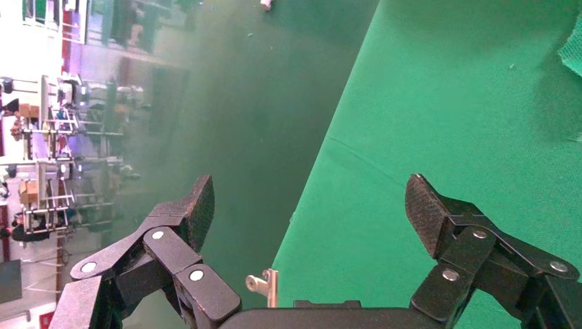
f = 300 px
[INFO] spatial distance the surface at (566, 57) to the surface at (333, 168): 23 centimetres
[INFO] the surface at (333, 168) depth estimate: 37 centimetres
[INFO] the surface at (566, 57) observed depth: 21 centimetres
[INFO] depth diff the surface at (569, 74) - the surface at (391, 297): -12 centimetres
